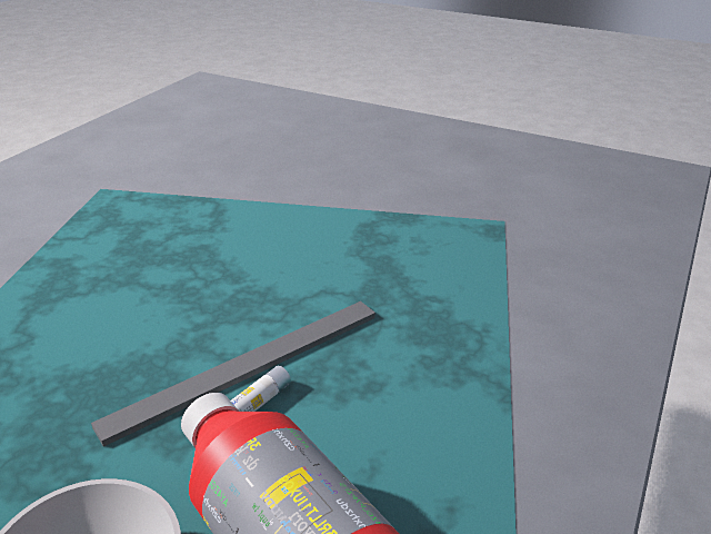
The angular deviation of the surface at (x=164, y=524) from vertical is 39°.
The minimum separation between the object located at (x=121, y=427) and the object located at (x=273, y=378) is 1.1 cm.
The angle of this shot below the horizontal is 34°.
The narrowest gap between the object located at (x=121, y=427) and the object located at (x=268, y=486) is 4.6 cm.
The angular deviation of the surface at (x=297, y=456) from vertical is 71°.
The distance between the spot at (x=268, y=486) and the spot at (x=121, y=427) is 14.6 cm.
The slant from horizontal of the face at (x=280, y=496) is 15°.
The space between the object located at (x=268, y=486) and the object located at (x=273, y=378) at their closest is 1.5 cm.
